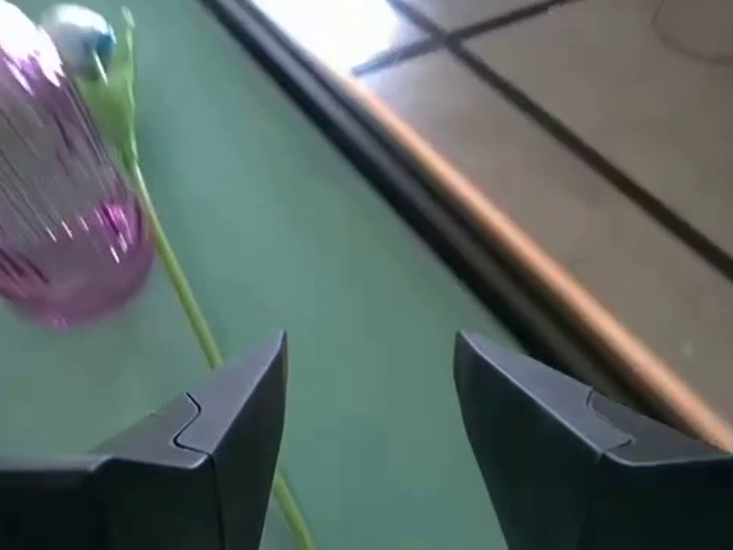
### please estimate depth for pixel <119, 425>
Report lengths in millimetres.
173

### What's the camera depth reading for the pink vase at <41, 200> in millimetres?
147

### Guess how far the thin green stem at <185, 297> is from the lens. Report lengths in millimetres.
201

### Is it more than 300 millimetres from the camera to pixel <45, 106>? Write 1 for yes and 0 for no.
0

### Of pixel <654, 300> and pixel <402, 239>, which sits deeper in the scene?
pixel <654, 300>

